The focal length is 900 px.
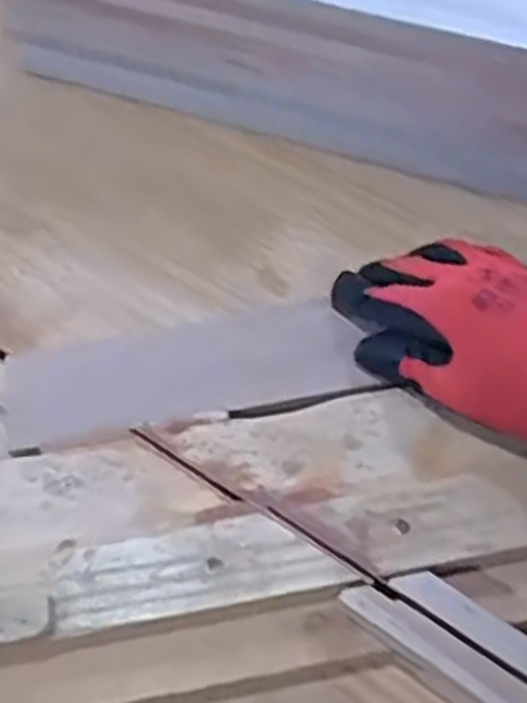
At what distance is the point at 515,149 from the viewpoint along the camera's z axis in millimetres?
548

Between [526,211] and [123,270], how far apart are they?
262 mm

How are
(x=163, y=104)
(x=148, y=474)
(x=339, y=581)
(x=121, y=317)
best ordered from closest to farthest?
(x=339, y=581)
(x=148, y=474)
(x=121, y=317)
(x=163, y=104)

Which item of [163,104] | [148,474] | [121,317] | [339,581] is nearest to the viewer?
[339,581]

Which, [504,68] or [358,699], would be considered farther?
[504,68]

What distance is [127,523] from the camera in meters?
0.47

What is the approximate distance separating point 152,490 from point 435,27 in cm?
29.3

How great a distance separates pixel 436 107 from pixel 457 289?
0.14 m

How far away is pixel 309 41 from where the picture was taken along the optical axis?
1.748 ft

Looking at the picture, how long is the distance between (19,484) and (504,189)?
13.77 inches

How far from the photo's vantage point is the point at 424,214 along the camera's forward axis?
1.928 feet

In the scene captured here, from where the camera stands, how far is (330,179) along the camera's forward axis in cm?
59.7

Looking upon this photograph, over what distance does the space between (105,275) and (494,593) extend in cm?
29.3

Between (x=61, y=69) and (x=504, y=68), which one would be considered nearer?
(x=504, y=68)

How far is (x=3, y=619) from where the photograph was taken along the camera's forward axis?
41.9 cm

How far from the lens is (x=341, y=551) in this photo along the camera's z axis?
43.5 centimetres

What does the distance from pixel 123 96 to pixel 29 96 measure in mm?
70

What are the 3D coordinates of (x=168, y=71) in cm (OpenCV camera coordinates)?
(-6.6, -19.5, 60.6)

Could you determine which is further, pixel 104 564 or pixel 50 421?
pixel 50 421

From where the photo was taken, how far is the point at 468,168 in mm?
577

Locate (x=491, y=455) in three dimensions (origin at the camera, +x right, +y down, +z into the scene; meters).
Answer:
(0.119, 0.054, 0.477)

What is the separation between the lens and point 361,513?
442 millimetres

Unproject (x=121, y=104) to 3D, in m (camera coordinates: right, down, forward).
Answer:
(-0.104, -0.181, 0.639)
